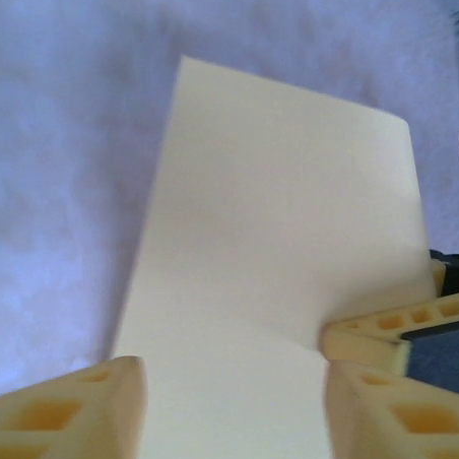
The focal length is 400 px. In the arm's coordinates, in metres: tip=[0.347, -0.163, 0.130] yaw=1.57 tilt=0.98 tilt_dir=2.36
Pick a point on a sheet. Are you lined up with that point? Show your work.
Sheet: at (268, 240)
Spot straight below the gripper: (43, 342)
Error right in the image ≈ 0.058 m
Error up in the image ≈ 0.044 m
Image right, in the arm's axes = (cos(yaw), sin(yaw)) = (cos(1.57), sin(1.57)) = (0.001, 1.000)
Image up, in the arm's axes = (-sin(yaw), cos(yaw)) = (-1.000, 0.001)
Move = error right * image right + error up * image up = 0.058 * (0.001, 1.000) + 0.044 * (-1.000, 0.001) = (-0.044, 0.058) m
New position = tip + move = (0.347, -0.163) + (-0.044, 0.058) = (0.303, -0.105) m
Length of the move = sqrt((-0.044)^2 + 0.058^2) = 0.073 m
Lined up (within 0.02 m)? 0.073 >= 0.02, so no
